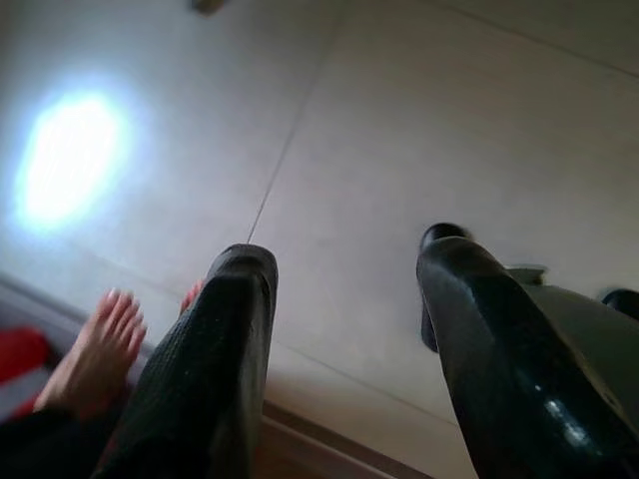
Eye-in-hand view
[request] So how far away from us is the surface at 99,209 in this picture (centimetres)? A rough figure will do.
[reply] approx. 69 cm
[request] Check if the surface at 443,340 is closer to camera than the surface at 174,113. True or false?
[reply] true
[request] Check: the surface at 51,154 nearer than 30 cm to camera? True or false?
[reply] false
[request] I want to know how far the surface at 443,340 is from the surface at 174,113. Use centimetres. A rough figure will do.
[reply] approx. 68 cm
